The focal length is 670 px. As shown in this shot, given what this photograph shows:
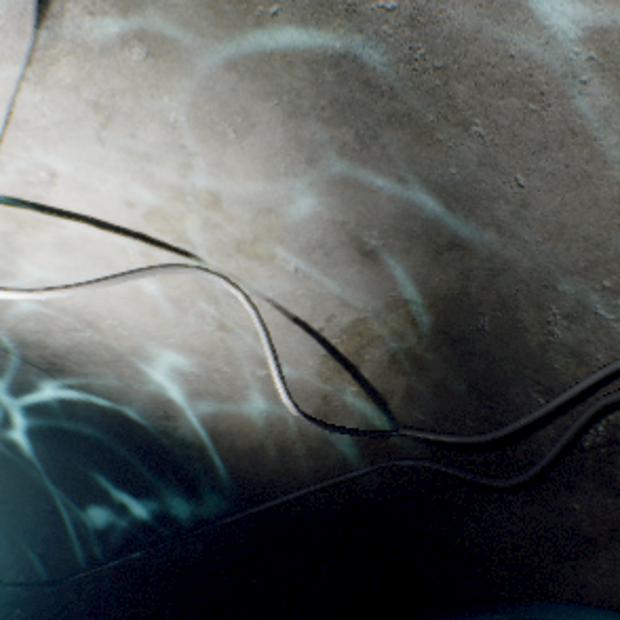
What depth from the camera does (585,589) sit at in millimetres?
2558

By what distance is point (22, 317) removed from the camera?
4.02m

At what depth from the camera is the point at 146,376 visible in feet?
13.7

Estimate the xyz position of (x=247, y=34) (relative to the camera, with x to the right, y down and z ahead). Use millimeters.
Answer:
(-161, -824, 2221)

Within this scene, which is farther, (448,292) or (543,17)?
(448,292)

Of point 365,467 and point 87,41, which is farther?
point 365,467

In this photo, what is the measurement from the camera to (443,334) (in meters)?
2.81

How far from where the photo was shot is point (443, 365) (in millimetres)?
2893

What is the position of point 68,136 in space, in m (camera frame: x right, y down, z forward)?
(-0.85, -0.62, 2.77)

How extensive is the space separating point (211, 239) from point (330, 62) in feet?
3.76

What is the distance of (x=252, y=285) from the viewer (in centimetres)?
328

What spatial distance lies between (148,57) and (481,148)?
1.11 meters

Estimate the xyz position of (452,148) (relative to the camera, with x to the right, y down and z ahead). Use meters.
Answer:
(0.49, -0.52, 2.24)

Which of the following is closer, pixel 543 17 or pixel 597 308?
pixel 543 17

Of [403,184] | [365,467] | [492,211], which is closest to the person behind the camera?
[492,211]

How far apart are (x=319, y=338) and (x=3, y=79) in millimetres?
1596

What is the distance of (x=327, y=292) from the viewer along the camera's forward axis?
3.06 metres

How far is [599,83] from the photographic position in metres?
1.79

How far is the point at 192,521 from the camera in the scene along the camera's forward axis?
4717 mm

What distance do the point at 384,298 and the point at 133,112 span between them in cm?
116

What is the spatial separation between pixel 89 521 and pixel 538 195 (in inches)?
166

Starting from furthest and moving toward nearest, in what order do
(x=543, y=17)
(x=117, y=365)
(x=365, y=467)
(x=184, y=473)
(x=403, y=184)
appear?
(x=184, y=473) → (x=117, y=365) → (x=365, y=467) → (x=403, y=184) → (x=543, y=17)

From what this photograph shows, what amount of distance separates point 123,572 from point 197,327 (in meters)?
2.40
